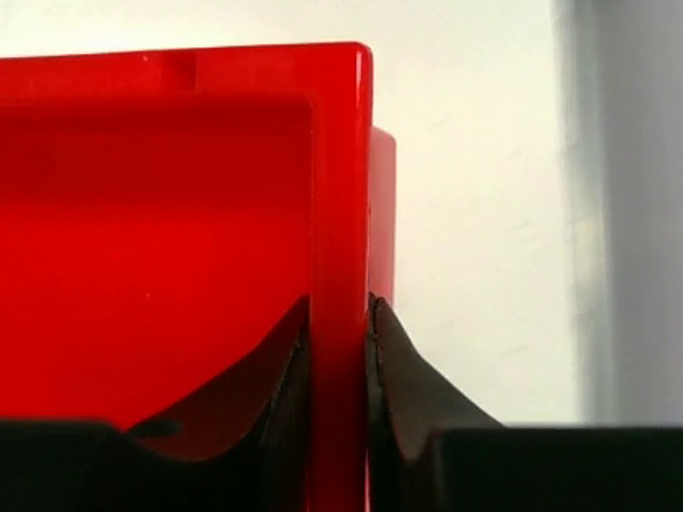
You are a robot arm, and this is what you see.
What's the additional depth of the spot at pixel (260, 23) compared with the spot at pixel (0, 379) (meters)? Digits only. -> 0.146
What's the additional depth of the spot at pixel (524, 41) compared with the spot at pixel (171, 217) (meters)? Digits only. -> 0.214
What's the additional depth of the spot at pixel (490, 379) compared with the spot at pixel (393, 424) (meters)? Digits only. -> 0.292
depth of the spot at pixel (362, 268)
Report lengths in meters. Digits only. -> 0.116
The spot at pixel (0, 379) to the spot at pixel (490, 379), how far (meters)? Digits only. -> 0.260
